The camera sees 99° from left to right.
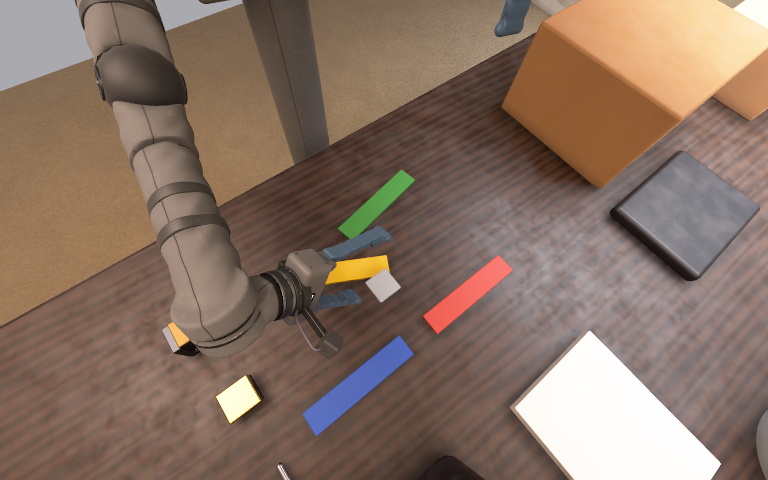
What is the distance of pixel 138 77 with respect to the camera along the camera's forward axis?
0.41 meters

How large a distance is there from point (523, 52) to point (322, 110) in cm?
65.2

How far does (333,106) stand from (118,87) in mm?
1638

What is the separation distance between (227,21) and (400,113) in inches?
80.41

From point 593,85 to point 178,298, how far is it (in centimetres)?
83.1

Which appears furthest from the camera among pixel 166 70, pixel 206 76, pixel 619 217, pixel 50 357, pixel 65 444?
pixel 206 76

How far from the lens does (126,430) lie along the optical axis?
21.92 inches

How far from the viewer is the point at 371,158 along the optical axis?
0.82m

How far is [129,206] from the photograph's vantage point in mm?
1593

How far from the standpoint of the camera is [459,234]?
74.4cm

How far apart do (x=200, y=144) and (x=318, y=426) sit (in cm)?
170.6

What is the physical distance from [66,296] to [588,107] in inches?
45.10

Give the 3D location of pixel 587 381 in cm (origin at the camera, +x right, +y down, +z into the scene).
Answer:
(37.4, 26.0, 60.3)

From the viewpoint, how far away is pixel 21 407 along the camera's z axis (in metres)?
0.56

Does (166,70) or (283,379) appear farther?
(283,379)

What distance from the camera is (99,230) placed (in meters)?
1.53

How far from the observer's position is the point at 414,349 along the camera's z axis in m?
0.64

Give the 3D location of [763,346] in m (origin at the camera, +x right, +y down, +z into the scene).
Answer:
(0.777, 0.218, 0.672)

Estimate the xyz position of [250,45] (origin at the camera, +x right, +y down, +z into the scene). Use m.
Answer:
(-0.859, -1.252, 2.112)

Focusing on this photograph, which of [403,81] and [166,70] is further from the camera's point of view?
[403,81]

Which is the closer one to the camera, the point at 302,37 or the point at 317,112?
the point at 302,37

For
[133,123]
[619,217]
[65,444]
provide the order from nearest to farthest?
[133,123] < [65,444] < [619,217]

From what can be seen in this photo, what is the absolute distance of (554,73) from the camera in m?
0.74
